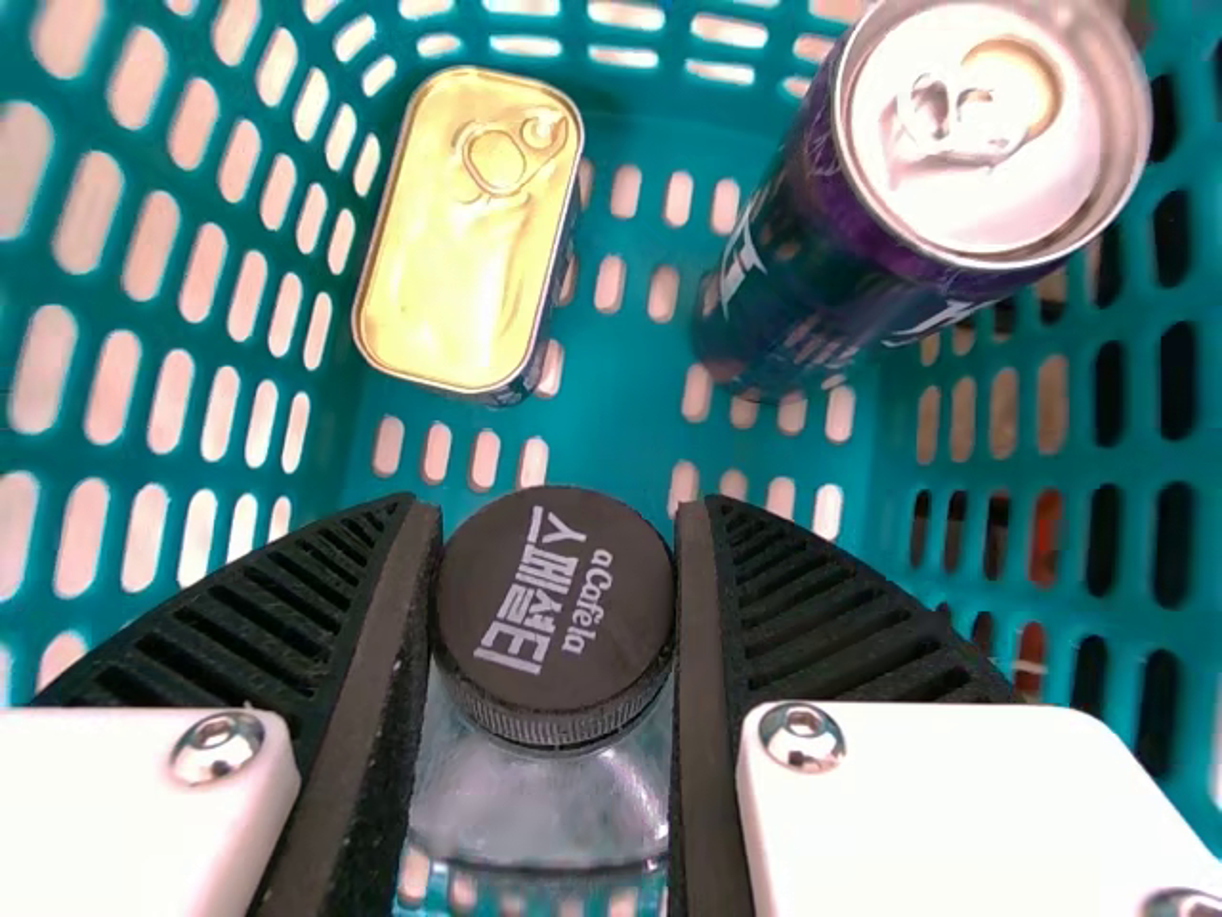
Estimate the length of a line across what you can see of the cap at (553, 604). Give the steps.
Actual span ≈ 3.9 cm
Edge pixels: (553, 488), (553, 747)
Span in pixels = 747 − 488 = 259 px
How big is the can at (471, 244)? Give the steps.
Actual span ≈ 10.5 cm
Edge pixels: (435, 388), (514, 74)
Span in pixels = √((514 − 435)² + (388 − 74)²) = 324 px
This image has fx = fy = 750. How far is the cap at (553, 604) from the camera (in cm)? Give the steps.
Distance from the camera = focal length × actual span ÷ span in pixels = 750 × 3.9 ÷ 259 = 11.3 cm
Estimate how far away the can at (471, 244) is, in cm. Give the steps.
Distance from the camera = focal length × actual span ÷ span in pixels = 750 × 10.5 ÷ 324 = 24.3 cm
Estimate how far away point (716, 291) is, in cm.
22.7
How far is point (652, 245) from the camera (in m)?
0.285
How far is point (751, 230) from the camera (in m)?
0.177
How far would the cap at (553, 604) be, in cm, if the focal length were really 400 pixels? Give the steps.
Distance from the camera = focal length × actual span ÷ span in pixels = 400 × 3.9 ÷ 259 = 6.0 cm
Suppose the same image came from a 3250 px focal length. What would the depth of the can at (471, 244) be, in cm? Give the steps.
Distance from the camera = focal length × actual span ÷ span in pixels = 3250 × 10.5 ÷ 324 = 105.3 cm
